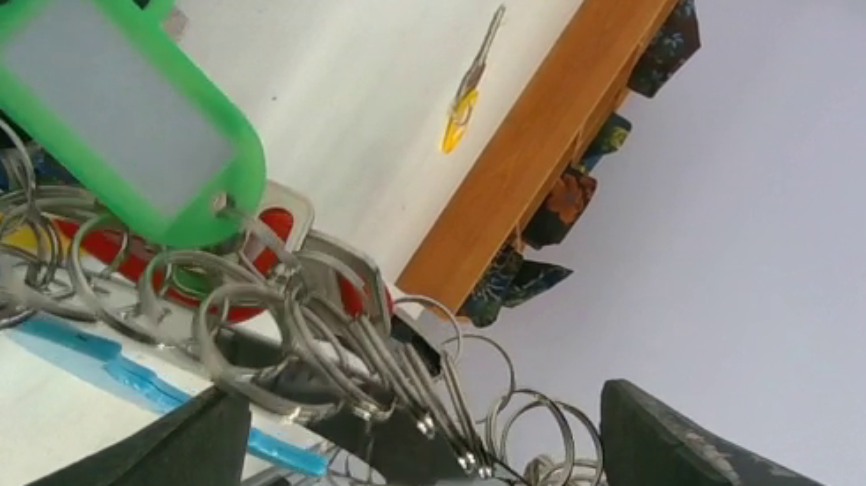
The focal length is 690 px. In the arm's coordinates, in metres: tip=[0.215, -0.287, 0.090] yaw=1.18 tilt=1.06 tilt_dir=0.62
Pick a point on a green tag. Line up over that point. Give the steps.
Green tag: pixel (23, 15)
Where the gripper would land: (119, 197)
Offset right in the image ≈ 0.008 m, ignoring height (the point only appears left of the landing spot because of the viewpoint)
Offset up in the image ≈ 0.073 m
Image right, in the arm's axes = (cos(yaw), sin(yaw)) = (cos(1.18), sin(1.18)) = (0.381, 0.925)
Image up, in the arm's axes = (-sin(yaw), cos(yaw)) = (-0.925, 0.381)
Move = offset right · image right + offset up · image up = 0.008 · (0.381, 0.925) + 0.073 · (-0.925, 0.381) = (-0.064, 0.035) m
New position = tip + move = (0.215, -0.287) + (-0.064, 0.035) = (0.151, -0.252) m
Length of the move = √((-0.064)² + 0.035²) = 0.073 m
Lined up before the move (within 0.02 m)? 0.073 ≥ 0.02, so no
